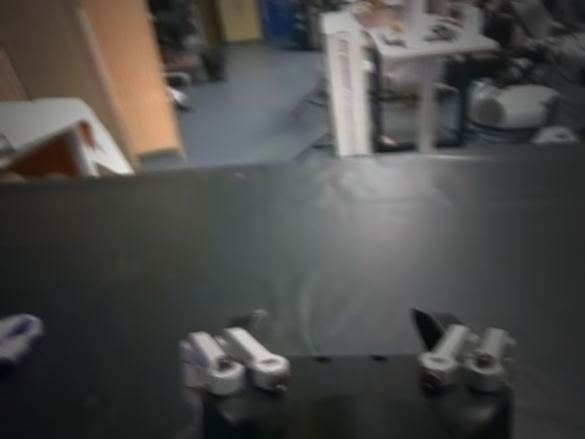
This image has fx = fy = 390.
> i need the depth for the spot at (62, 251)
around 19.3 inches
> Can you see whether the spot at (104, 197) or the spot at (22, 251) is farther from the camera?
the spot at (104, 197)
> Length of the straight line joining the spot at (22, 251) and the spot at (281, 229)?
around 12.6 inches
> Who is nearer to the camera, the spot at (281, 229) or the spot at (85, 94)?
the spot at (281, 229)
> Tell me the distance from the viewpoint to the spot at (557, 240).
around 14.7 inches
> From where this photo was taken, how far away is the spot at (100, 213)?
around 22.0 inches
